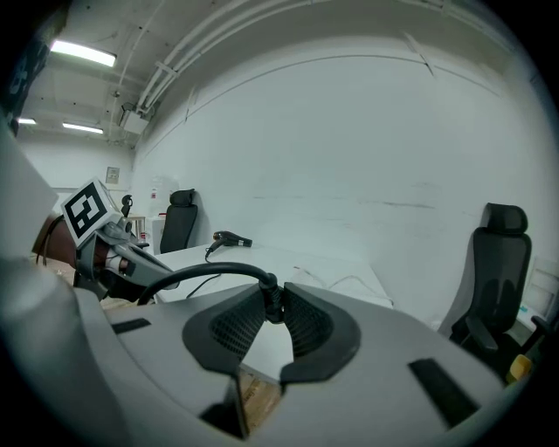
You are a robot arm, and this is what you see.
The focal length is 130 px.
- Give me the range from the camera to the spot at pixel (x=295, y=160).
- 28 inches
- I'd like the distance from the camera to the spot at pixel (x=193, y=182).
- 44 inches
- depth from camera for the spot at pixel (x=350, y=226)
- 24 inches
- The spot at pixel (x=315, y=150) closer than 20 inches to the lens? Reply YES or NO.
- NO
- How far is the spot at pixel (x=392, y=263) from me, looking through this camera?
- 20 inches
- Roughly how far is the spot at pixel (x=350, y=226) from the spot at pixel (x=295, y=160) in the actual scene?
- 18 inches
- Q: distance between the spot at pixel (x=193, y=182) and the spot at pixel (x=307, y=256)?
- 47 inches
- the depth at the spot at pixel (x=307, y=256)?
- 26 inches
